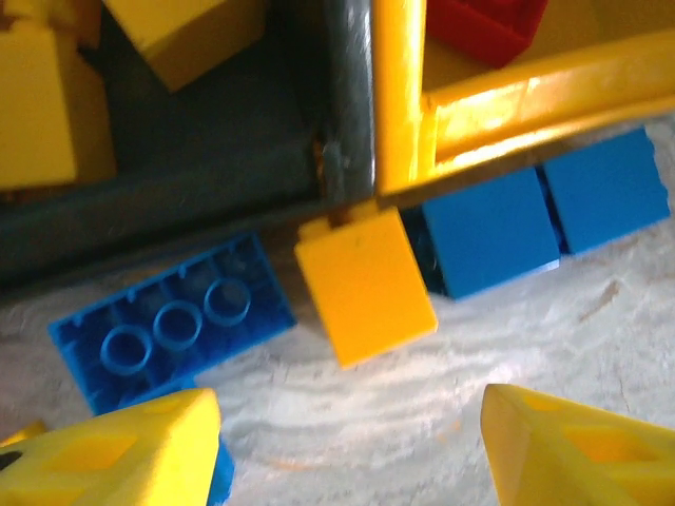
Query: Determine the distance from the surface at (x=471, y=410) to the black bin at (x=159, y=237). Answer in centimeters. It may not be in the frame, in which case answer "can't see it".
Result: 12.8
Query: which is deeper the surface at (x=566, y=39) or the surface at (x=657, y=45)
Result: surface at (x=566, y=39)
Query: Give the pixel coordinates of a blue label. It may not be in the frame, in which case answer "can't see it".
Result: can't see it
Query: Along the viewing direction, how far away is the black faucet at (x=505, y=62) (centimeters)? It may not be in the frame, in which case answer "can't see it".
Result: can't see it
